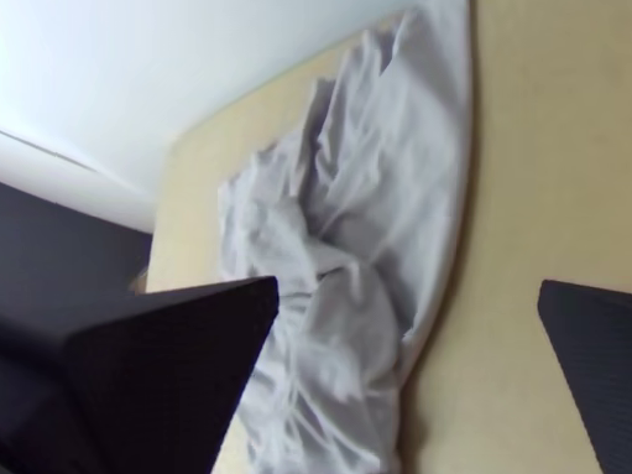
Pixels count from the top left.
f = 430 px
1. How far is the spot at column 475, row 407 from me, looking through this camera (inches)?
about 10.5 inches
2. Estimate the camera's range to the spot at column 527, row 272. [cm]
about 25.9 centimeters
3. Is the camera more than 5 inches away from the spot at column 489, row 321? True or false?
true
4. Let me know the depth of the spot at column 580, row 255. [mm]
about 233 millimeters
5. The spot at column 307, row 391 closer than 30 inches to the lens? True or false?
true
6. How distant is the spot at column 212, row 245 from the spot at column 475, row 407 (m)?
about 0.416 meters
